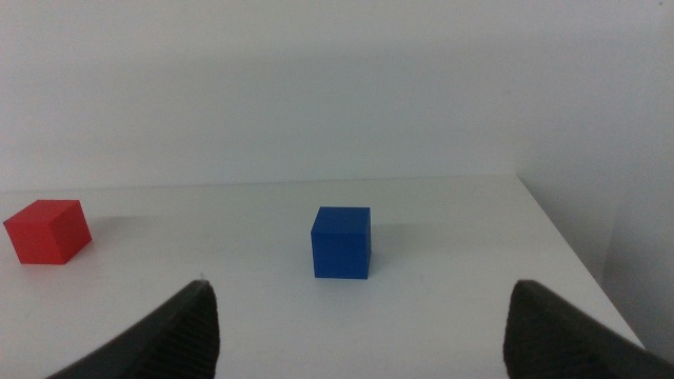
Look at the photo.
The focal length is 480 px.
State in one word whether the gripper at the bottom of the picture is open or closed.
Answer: Open
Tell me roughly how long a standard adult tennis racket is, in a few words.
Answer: About 27 inches (69 cm)
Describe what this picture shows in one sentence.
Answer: A red cube and a blue cube sit apart on a plain white surface with pale walls behind, and two dark gripper fingers reach in from the bottom edge.
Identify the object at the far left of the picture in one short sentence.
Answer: It is a red cube.
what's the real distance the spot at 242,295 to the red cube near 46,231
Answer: 22.2cm
